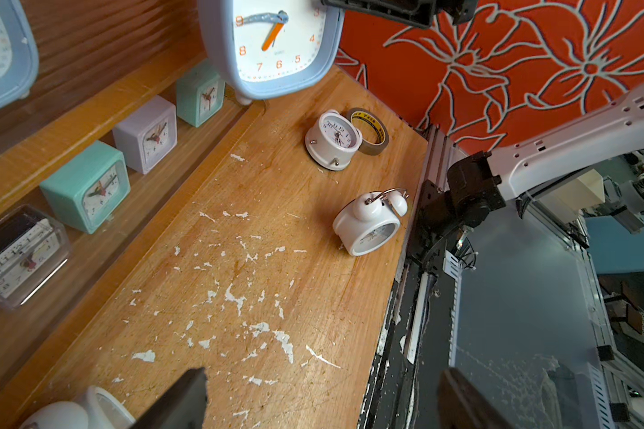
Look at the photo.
Input: Tool frame: the blue clock at pixel (270, 33)'s up/down offset from the tool axis?
Output: 9.6 cm up
Input: Please report the distance between the fingertips and the white round clock at pixel (366, 225).
Output: About 29.7 cm
Input: Is the blue clock at pixel (270, 33) left or right of the gripper, and by how much?
Output: 3.4 cm to the left
Input: Does the TCP fall short of the blue clock at pixel (270, 33) after 10 cm along its heading?
Output: Yep
